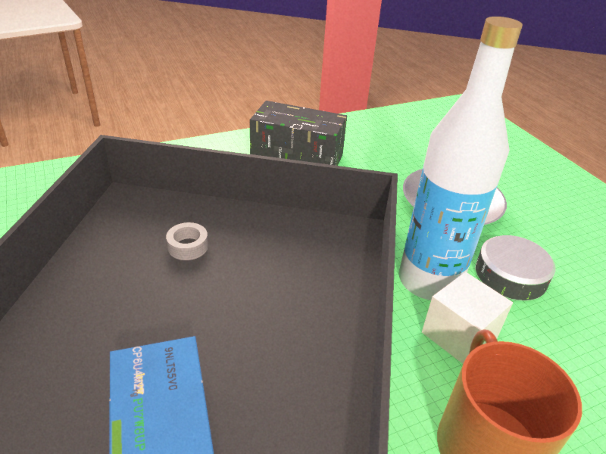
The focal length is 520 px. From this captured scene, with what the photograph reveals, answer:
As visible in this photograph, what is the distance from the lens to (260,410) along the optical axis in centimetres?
47.5

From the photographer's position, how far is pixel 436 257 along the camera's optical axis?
22.00 inches

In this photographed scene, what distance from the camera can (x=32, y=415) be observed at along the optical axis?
0.460 meters

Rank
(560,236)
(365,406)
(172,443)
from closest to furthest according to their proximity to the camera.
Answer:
(172,443)
(365,406)
(560,236)

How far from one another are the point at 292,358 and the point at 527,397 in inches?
8.62

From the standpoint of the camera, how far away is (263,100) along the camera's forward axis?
104.12 inches

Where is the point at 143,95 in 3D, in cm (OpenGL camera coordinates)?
(-80.0, 66.0, -261.3)

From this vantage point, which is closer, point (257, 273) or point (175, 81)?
point (257, 273)

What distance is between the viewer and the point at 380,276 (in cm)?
61.3

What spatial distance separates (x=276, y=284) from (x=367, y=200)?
0.179 m

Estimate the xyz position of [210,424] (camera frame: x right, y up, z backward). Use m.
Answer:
(-0.082, -0.176, -0.461)

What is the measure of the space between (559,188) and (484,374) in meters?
0.450

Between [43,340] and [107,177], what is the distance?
274 millimetres

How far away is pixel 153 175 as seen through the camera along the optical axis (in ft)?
2.372

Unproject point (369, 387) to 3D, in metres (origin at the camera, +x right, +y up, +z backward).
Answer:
(0.064, -0.154, -0.500)

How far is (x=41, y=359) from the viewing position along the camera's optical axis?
1.656 ft

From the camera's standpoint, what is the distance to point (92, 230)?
2.159 ft

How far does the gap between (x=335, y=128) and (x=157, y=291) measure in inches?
13.76

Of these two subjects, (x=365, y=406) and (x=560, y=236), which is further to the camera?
(x=560, y=236)

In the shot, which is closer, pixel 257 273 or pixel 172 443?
pixel 172 443

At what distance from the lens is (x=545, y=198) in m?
0.773

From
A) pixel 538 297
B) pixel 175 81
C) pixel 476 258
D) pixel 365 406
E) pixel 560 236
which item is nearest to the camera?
pixel 365 406

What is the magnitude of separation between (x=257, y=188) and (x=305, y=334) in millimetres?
239
